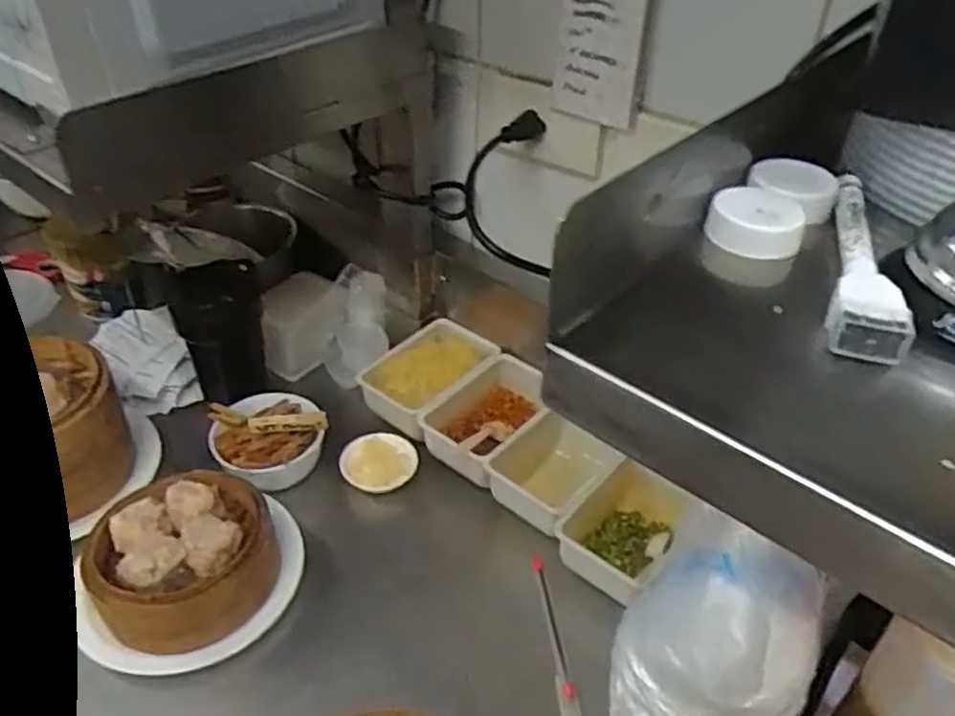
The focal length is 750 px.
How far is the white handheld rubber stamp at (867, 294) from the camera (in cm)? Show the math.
Edges: (857, 176), (840, 356)
Real size ≈ 7.4 cm
Size in pixels = √((857 − 840)² + (356 − 176)²) = 181 px
Depth = focal length × real size / size in pixels = 750 × 7.4 / 181 = 30.7 cm
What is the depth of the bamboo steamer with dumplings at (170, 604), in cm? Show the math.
Edges: (79, 562), (281, 562)
Real size ≈ 16.6 cm
Size in pixels = 281 − 79 = 202 px
Depth = focal length × real size / size in pixels = 750 × 16.6 / 202 = 61.6 cm
